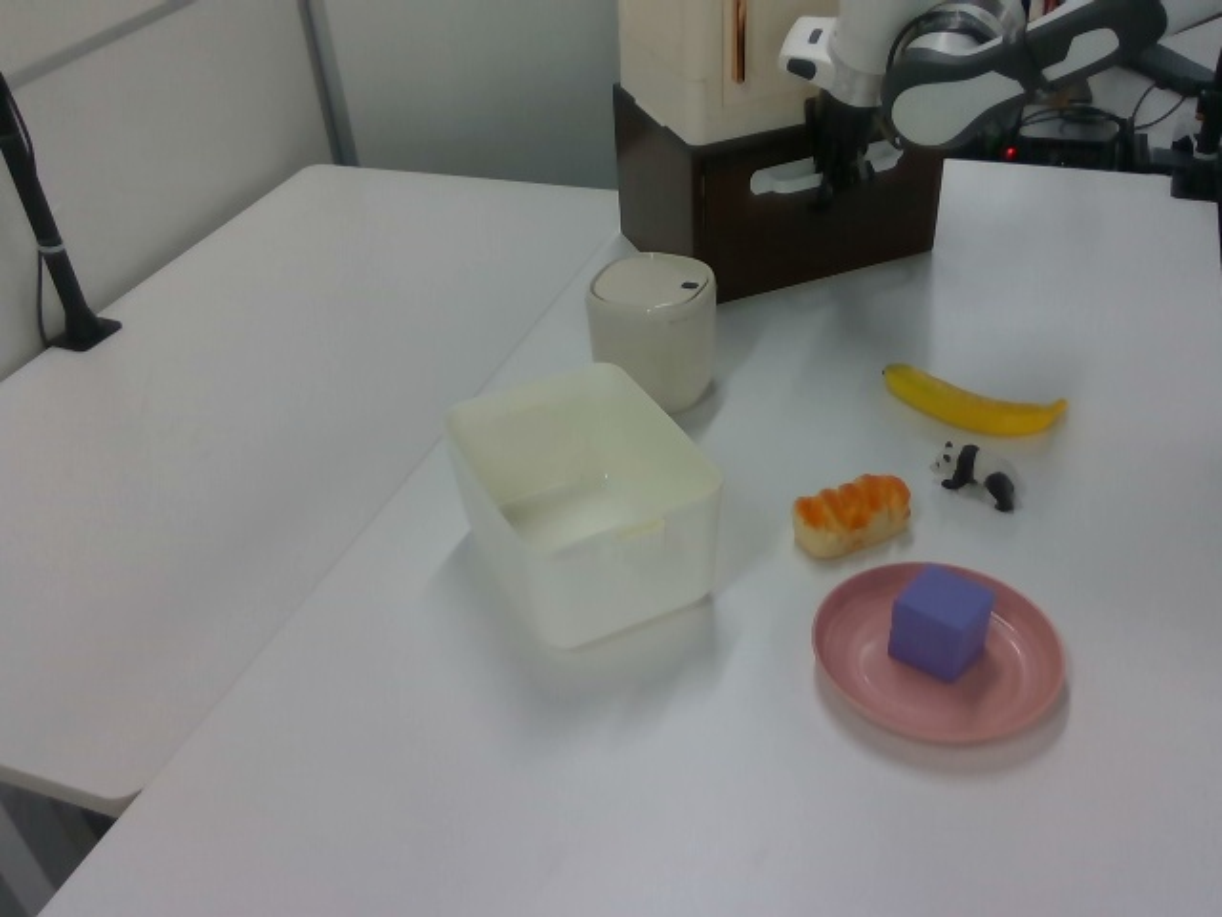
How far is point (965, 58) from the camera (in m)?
1.04
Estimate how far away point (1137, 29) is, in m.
0.95
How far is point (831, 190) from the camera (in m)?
1.38
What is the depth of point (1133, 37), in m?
0.96
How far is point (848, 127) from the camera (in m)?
1.26
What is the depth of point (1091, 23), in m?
0.96
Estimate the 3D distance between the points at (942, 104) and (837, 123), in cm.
21.1
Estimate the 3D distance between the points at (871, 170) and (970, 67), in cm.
26.7
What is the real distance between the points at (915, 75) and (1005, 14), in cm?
11.7
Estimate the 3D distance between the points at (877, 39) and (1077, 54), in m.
0.21
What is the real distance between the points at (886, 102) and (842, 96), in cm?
12.0
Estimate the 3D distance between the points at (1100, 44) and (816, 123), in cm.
42.2
